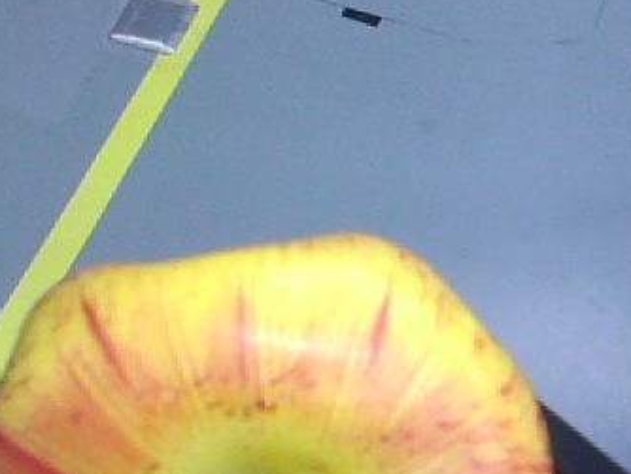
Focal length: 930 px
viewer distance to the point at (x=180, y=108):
4.7 feet
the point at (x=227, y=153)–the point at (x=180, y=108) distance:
0.4 feet
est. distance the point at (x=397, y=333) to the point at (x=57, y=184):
4.4 feet
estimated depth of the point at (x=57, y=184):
4.5 feet
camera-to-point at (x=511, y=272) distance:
4.2 feet
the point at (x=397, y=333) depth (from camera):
0.3 feet
